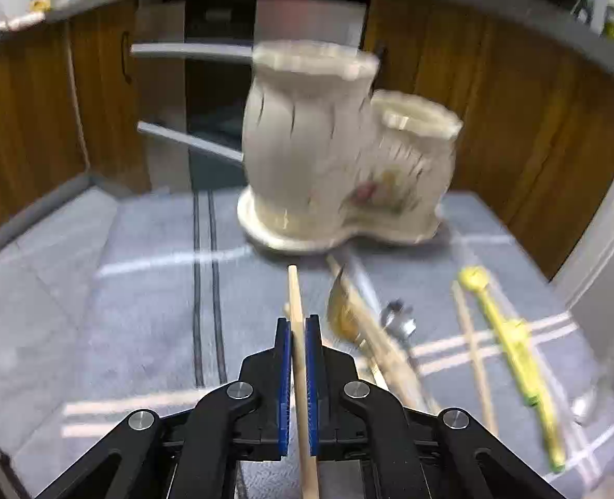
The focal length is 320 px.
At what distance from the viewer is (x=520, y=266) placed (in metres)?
0.30

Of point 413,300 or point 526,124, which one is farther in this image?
point 526,124

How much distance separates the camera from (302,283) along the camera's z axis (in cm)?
25.2

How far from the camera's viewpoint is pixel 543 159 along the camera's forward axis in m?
0.37

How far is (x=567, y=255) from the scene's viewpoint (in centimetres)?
41.7

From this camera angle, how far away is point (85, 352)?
0.570 ft

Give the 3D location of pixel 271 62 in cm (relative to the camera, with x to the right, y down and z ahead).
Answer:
(-2.2, -12.0, 18.0)

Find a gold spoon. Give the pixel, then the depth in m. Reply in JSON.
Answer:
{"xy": [341, 316], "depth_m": 0.220}

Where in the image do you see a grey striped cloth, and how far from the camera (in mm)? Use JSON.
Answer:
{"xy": [154, 322], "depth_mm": 203}

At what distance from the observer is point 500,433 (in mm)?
166

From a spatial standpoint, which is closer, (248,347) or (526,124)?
(248,347)

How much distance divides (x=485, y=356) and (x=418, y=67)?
40.0 centimetres

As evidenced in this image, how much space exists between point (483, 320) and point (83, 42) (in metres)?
1.23

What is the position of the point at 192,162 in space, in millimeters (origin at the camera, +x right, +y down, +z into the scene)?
(-290, -222, 756)

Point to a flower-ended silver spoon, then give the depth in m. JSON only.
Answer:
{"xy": [397, 322], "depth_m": 0.234}

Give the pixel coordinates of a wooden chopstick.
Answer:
[294,291]

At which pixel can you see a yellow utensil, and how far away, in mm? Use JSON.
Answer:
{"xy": [507, 337], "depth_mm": 222}

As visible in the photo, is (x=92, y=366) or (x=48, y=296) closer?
(x=92, y=366)

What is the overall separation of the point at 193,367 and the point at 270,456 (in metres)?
0.14

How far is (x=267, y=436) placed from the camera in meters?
0.07

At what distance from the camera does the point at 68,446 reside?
0.12m

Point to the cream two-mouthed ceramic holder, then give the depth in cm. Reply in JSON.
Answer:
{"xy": [341, 156], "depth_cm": 21.0}

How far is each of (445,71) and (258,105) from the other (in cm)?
33.5
